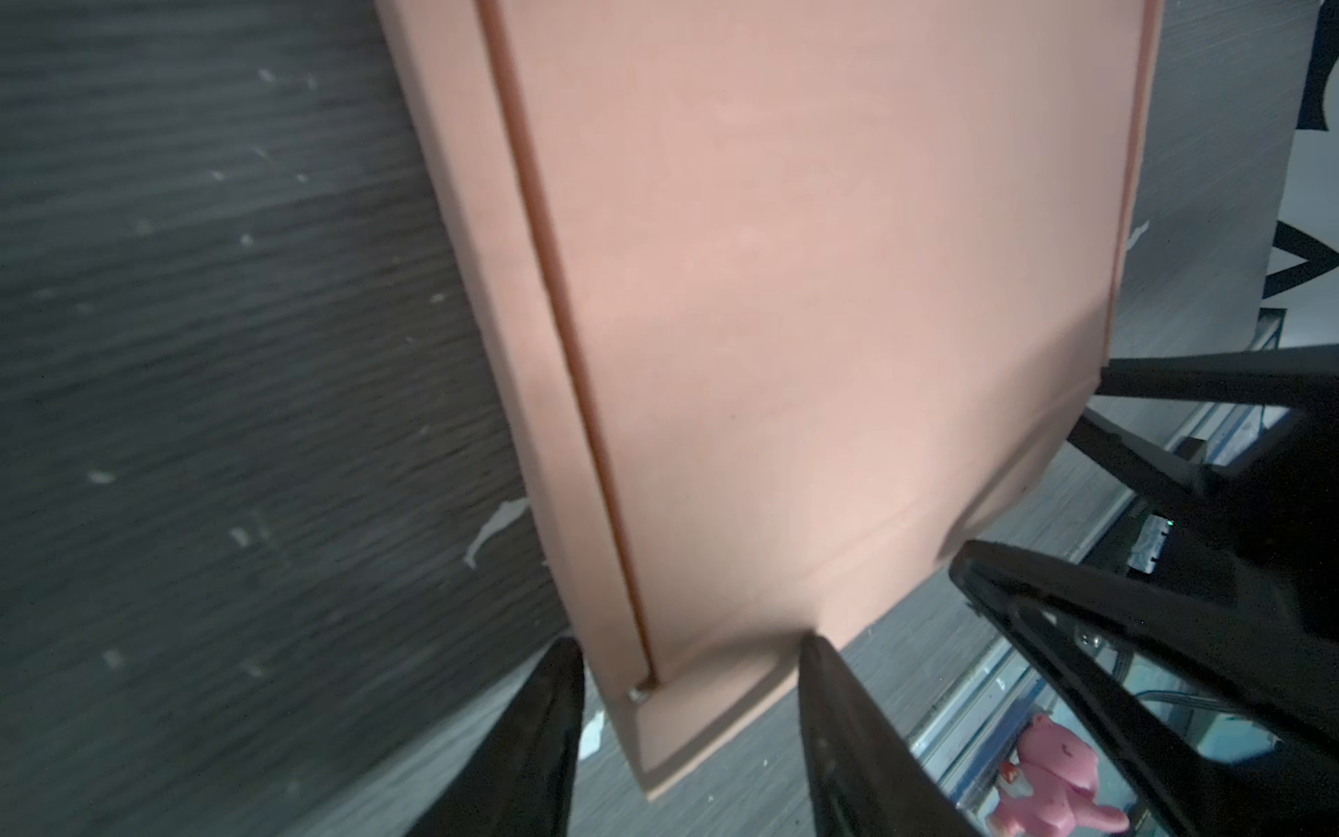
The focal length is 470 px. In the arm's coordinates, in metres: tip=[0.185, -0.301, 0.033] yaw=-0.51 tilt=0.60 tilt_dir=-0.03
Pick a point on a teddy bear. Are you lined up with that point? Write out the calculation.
Teddy bear: at (1048, 786)
Where the gripper would land, going straight down: (682, 670)
Gap right in the picture ≈ 0.212 m
Gap up in the picture ≈ -0.155 m
Picture right, in the arm's axes = (cos(yaw), sin(yaw)) = (cos(-0.51), sin(-0.51)) = (0.873, -0.488)
Picture up, in the arm's axes = (-sin(yaw), cos(yaw)) = (0.488, 0.873)
Move = gap right · picture right + gap up · picture up = 0.212 · (0.873, -0.488) + (-0.155) · (0.488, 0.873) = (0.109, -0.239) m
New position = tip + move = (0.185, -0.301) + (0.109, -0.239) = (0.294, -0.540) m
Length of the move = √(0.109² + (-0.239)²) = 0.263 m
Lined up (within 0.02 m)? 0.263 ≥ 0.02, so no
